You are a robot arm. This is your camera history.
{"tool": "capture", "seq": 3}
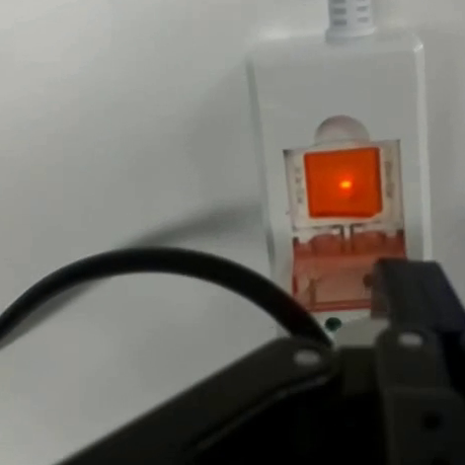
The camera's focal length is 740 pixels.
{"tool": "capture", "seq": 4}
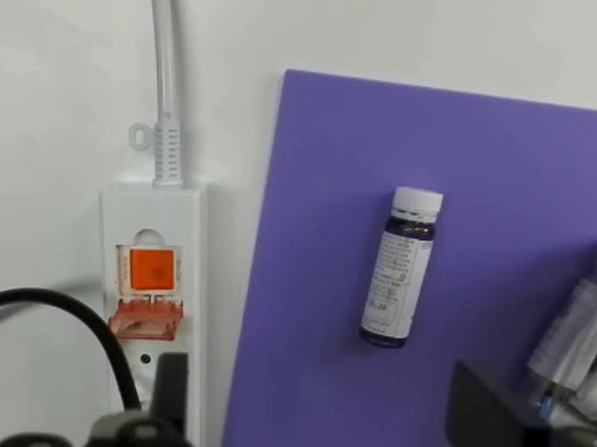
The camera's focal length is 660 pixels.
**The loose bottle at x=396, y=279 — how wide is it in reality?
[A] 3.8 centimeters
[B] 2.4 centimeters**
[B] 2.4 centimeters

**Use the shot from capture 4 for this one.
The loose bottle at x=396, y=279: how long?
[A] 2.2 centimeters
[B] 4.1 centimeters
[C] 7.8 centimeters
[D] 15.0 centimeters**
[C] 7.8 centimeters

